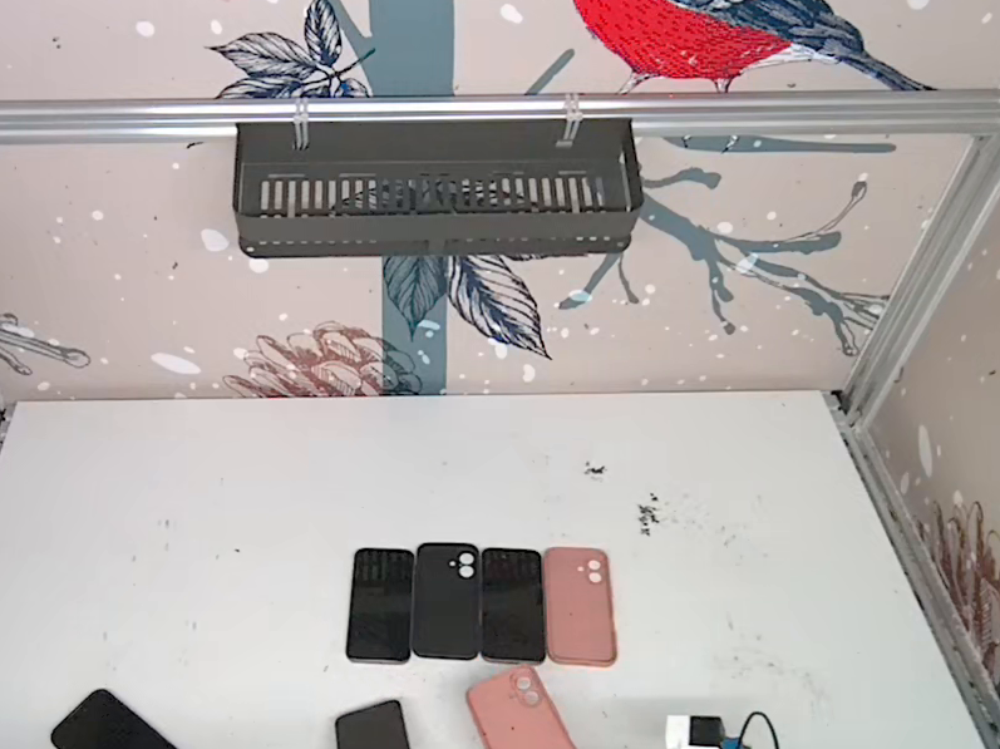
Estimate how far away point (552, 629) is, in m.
1.012
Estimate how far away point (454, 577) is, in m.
1.080
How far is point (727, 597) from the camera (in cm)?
108.5
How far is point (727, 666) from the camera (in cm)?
99.3
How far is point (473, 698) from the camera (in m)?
0.893
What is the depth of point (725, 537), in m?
1.110
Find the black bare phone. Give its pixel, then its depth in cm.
(511, 579), 106.4 cm
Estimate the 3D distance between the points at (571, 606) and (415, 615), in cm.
18.0
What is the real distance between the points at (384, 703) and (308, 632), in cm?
12.6
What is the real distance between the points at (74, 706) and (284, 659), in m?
0.223
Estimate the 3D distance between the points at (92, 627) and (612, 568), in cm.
60.2
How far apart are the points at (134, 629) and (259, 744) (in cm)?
21.7
